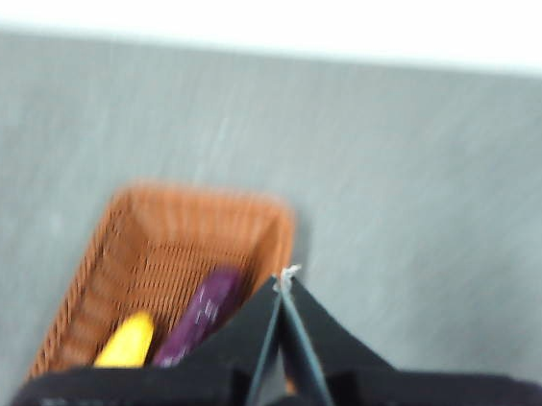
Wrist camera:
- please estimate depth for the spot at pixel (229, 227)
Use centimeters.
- 48.3 centimeters
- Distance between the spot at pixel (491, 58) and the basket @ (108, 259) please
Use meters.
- 0.618 meters
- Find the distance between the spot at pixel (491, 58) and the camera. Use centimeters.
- 66.1 centimeters
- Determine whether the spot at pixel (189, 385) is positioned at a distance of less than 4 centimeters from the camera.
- no
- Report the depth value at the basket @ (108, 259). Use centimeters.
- 43.2 centimeters
